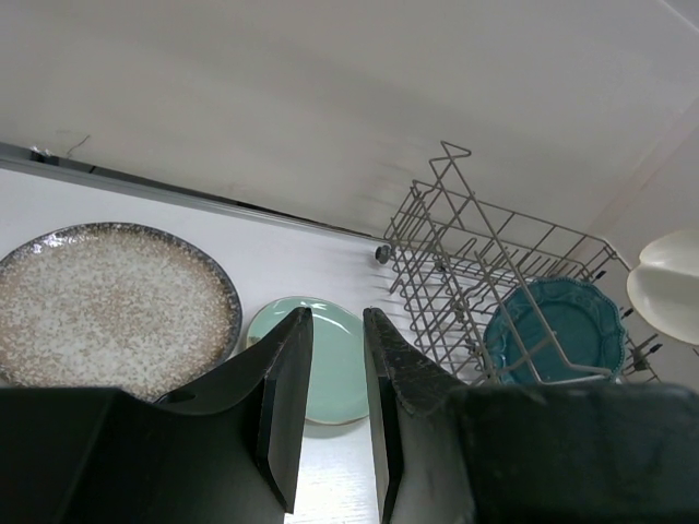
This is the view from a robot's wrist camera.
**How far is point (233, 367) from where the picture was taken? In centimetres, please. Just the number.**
9.1

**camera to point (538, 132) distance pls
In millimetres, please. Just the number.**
781

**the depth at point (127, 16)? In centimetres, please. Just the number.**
53.6

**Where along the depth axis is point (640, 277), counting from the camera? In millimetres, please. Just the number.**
600

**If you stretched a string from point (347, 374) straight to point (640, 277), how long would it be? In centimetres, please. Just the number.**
43.5

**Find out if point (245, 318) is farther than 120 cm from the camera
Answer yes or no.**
no

